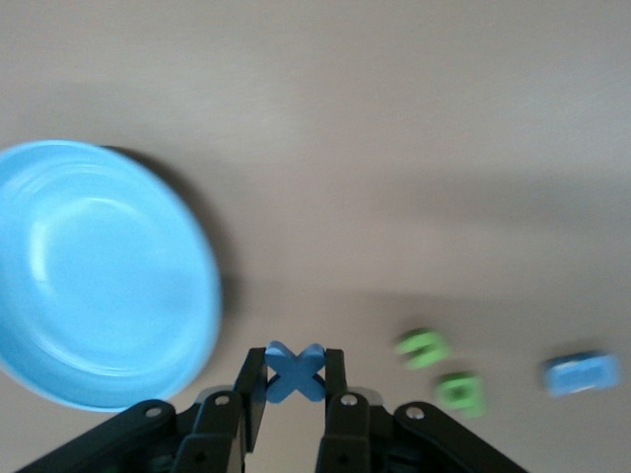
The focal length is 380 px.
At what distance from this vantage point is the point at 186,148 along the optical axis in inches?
10.09

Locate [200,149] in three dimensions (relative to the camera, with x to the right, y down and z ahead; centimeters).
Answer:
(-7.9, -6.1, 25.5)

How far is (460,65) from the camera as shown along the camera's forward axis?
0.739 feet

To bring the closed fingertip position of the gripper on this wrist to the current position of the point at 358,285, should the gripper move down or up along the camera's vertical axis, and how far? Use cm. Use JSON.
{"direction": "up", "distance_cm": 3.2}

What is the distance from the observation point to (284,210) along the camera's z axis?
258 mm

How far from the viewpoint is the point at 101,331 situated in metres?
0.290

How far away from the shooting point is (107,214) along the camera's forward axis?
26.8 centimetres

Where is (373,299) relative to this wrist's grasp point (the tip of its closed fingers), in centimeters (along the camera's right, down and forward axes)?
(4.8, -2.2, 10.0)

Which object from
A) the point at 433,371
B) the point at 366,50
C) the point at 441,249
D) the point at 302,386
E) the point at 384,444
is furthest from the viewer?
the point at 433,371

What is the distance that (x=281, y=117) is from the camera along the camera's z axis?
0.803 feet

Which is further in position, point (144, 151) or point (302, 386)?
point (144, 151)

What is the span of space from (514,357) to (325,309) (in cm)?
13.4

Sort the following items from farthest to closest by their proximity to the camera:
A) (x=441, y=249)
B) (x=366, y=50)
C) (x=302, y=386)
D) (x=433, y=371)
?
(x=433, y=371), (x=441, y=249), (x=366, y=50), (x=302, y=386)

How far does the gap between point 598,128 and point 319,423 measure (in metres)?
0.273

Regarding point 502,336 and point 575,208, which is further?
point 502,336

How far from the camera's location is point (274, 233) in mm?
262

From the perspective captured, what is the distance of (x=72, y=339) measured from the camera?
0.294 m

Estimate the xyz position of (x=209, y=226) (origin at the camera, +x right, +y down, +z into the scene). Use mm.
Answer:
(-76, -10, 266)

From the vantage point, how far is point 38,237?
11.00 inches

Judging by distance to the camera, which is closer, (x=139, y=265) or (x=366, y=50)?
(x=366, y=50)

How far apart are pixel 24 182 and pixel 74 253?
5.9 centimetres

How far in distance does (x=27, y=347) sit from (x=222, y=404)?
10.65 inches

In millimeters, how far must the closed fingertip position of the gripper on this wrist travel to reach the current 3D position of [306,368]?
20

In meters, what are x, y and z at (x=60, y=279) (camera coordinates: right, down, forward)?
(-0.194, 0.029, 0.285)

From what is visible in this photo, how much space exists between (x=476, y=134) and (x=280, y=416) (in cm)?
24.5

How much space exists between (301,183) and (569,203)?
0.554 feet

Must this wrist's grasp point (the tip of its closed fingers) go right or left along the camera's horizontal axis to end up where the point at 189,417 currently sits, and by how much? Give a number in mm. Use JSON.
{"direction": "left", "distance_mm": 29}
